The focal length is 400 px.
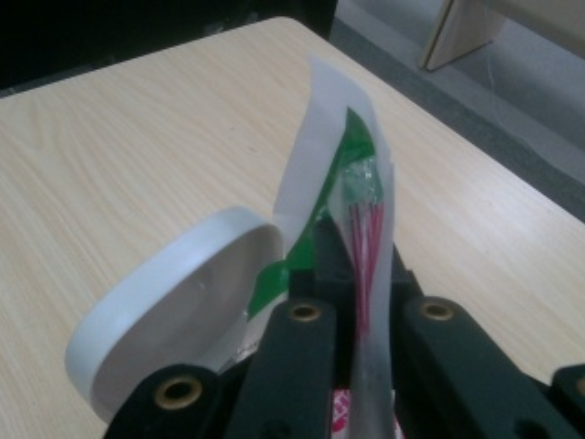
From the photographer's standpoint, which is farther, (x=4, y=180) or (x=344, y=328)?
(x=4, y=180)

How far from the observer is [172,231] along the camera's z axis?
1.048 feet

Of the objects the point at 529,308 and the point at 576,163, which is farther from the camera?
the point at 576,163

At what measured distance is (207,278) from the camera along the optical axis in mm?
114

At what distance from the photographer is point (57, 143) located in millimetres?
358

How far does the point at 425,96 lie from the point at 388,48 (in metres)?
0.35

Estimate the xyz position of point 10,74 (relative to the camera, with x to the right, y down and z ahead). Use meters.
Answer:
(-0.435, -0.225, 0.627)

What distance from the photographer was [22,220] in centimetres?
31.0

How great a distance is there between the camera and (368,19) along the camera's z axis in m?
1.94

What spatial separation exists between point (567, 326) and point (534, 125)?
1579mm

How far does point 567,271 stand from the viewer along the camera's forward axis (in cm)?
34.2

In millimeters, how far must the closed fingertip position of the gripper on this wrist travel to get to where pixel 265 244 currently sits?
21

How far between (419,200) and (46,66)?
0.63m

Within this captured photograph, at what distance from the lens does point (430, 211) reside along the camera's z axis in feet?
1.19

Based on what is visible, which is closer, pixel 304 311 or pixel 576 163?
pixel 304 311

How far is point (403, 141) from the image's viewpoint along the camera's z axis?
417mm

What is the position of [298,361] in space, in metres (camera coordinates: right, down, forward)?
(0.001, 0.021, 0.060)

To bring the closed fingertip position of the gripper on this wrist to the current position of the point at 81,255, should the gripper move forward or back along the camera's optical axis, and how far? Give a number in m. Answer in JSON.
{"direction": "forward", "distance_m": 0.187}

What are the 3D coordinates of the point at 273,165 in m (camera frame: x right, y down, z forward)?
(-0.017, -0.050, 0.373)

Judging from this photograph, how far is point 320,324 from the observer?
6.9cm

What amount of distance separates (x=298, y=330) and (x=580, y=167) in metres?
1.81

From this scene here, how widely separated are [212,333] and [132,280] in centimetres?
5.8

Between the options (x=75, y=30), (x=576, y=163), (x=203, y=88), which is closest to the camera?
(x=203, y=88)

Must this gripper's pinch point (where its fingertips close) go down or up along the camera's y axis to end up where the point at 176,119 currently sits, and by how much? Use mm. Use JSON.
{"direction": "up", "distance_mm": 104}

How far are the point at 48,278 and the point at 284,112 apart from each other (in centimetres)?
26.3

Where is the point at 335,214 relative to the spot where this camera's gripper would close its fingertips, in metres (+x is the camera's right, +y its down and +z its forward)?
(-0.003, -0.008, -0.015)

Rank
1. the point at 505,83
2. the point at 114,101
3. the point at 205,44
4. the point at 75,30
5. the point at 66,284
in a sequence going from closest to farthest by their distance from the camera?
the point at 66,284 < the point at 114,101 < the point at 205,44 < the point at 75,30 < the point at 505,83
